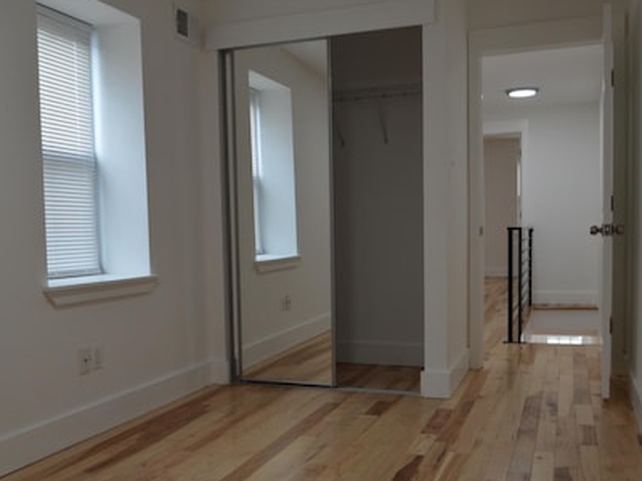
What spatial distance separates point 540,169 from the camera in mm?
9000

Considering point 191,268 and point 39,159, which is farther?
point 191,268

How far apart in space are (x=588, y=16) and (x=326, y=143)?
1.73 meters

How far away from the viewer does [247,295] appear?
14.2ft

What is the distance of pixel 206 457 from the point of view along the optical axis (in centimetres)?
290

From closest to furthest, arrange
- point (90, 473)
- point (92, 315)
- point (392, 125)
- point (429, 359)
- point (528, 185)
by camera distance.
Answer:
point (90, 473) → point (92, 315) → point (429, 359) → point (392, 125) → point (528, 185)

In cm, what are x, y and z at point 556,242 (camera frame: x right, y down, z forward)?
(292, 3, 901)

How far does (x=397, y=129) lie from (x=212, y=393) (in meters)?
2.05

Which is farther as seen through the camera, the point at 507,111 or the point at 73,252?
the point at 507,111

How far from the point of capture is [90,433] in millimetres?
3204

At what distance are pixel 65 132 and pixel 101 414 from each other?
138 centimetres

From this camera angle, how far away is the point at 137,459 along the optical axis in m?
2.89

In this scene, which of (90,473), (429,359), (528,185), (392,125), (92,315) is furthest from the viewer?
(528,185)

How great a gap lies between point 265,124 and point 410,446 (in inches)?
83.3

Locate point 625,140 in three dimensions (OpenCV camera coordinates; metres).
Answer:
(1.79, -0.59, 4.32)

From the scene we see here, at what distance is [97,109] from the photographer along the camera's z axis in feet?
12.1

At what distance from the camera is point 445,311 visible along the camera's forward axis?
3.86 m

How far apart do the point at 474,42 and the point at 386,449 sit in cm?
273

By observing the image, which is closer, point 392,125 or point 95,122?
point 95,122

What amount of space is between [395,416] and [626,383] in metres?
1.48

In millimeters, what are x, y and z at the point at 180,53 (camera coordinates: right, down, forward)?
(-796, -1056, 4047)

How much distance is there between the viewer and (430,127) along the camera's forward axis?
3835 millimetres

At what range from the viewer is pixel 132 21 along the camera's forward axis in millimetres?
3651
